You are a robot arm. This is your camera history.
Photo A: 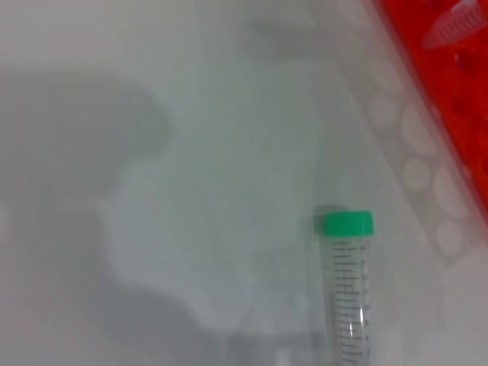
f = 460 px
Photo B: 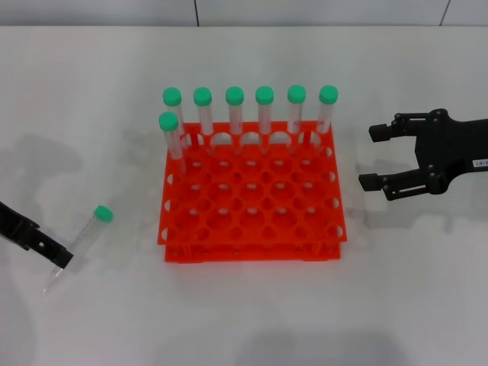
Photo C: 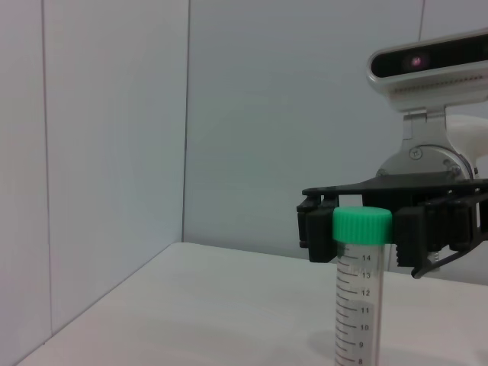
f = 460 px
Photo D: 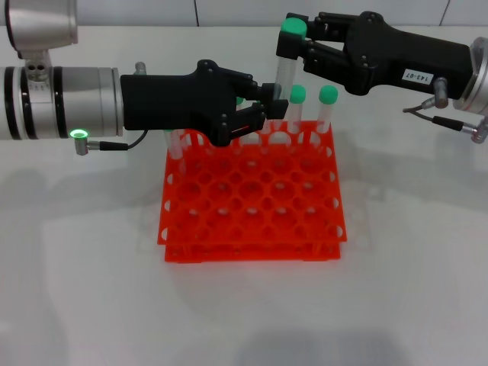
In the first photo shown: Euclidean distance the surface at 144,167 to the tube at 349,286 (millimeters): 99
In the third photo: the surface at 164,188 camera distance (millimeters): 734
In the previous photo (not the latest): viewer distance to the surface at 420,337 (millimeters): 553
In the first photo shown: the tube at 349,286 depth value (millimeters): 198
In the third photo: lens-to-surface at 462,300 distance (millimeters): 663
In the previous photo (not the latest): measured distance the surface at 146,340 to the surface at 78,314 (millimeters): 98
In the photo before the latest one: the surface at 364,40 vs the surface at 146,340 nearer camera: surface at 146,340
